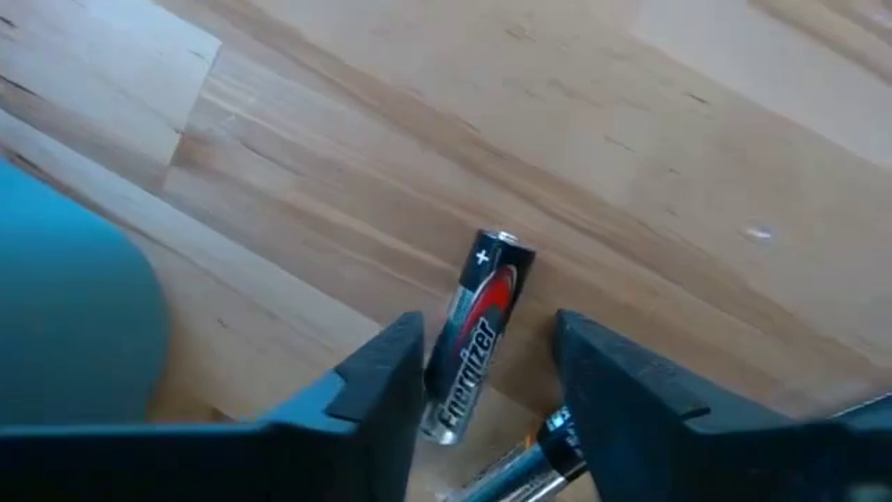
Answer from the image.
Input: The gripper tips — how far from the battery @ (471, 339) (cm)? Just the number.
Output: 1
